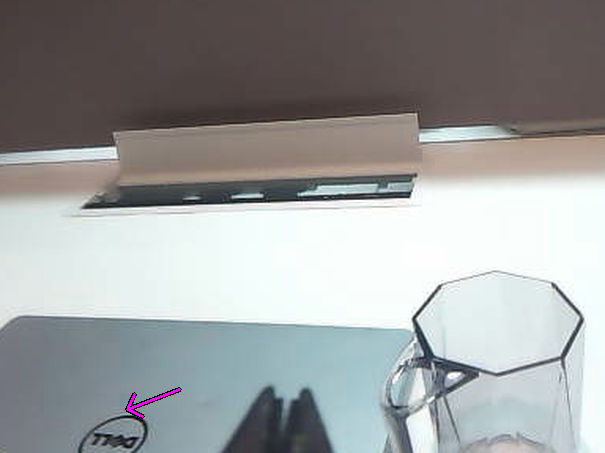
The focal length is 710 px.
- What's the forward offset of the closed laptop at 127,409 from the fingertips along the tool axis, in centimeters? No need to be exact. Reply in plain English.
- The forward offset of the closed laptop at 127,409 from the gripper's fingertips along the tool axis is 23 cm.
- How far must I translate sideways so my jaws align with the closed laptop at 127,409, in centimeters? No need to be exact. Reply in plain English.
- Centering the tool tip on the closed laptop at 127,409 calls for a sideways translation of 14 cm to the left.
